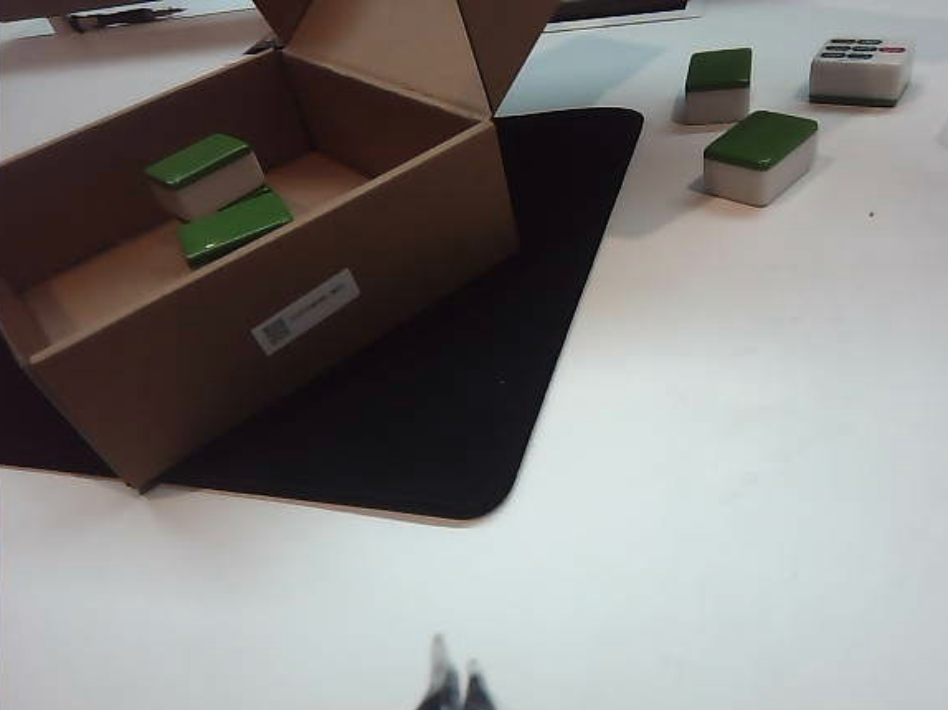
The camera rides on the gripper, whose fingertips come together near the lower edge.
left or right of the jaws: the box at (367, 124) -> left
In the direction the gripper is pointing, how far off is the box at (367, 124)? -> 33.7 centimetres
